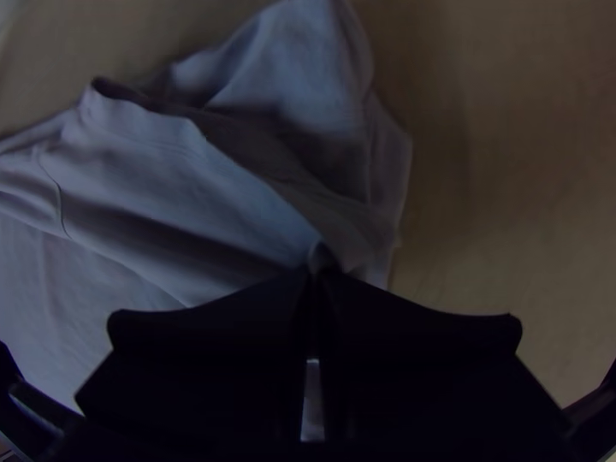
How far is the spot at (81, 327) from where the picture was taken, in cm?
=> 15
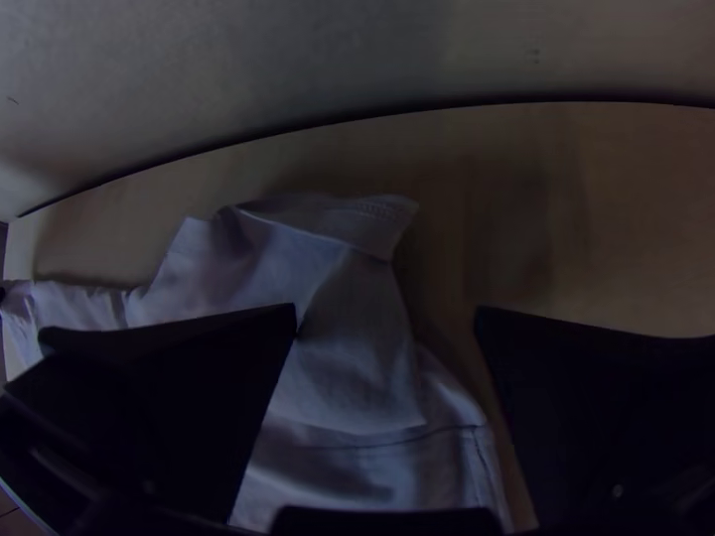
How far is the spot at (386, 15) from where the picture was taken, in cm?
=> 10
